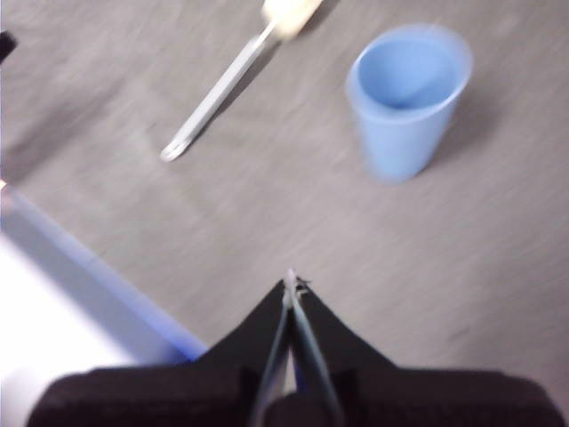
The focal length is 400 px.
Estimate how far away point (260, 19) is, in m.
0.52
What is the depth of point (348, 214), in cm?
38.1
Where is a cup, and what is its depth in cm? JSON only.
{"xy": [407, 79], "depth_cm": 34.3}
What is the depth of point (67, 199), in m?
0.45
